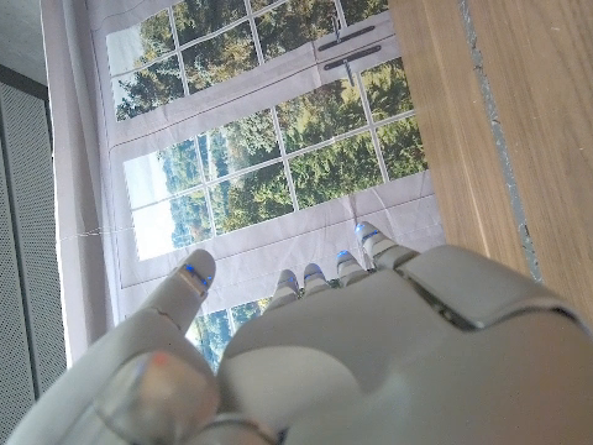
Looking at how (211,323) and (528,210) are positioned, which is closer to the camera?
(528,210)

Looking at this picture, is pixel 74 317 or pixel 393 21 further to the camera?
pixel 74 317

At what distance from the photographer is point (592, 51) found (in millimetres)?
172

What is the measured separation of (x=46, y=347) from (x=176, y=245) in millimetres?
1039

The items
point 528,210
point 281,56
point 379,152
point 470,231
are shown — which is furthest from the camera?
point 281,56

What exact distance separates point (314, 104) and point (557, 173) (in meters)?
0.474

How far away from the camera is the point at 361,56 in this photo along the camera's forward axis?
0.595 meters

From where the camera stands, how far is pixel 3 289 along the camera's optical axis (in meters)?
1.112

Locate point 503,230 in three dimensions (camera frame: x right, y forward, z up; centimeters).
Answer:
(24.4, 31.6, -0.9)

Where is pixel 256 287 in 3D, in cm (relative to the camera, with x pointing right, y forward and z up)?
(-8.5, 59.8, -12.9)

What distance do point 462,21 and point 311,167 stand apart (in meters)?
0.342

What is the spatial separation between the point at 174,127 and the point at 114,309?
1.382ft

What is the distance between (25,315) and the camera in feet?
3.789

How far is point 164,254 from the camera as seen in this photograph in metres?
0.652

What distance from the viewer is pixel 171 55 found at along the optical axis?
0.712 metres

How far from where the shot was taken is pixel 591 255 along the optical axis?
7.95 inches

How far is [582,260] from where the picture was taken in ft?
0.691

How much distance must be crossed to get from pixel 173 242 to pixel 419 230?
1.776ft

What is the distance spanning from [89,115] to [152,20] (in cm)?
27.7

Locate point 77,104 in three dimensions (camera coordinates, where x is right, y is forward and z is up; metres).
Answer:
(-0.561, 0.740, 0.278)

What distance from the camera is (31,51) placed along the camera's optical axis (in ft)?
4.192

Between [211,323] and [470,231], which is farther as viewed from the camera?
[211,323]

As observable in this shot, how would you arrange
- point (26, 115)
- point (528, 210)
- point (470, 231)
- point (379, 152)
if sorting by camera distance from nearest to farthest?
point (528, 210) → point (470, 231) → point (379, 152) → point (26, 115)
